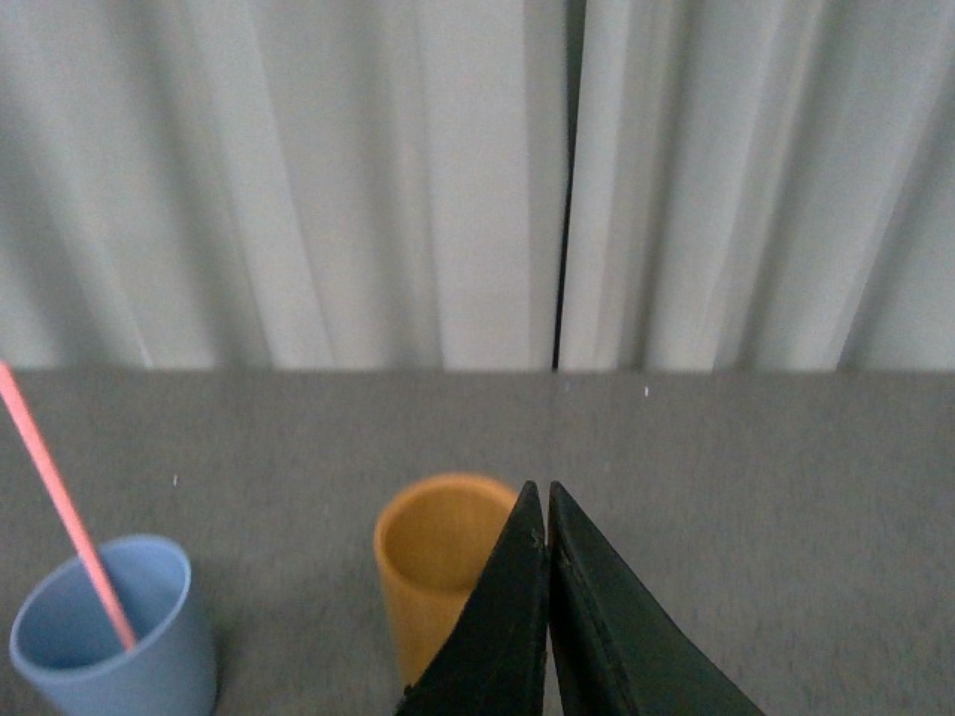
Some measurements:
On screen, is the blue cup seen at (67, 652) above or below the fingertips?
below
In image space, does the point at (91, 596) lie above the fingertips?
no
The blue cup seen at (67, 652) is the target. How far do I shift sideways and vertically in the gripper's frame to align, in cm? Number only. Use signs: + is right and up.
-22.4, -21.5
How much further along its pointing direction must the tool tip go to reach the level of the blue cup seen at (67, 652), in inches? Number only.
4.5
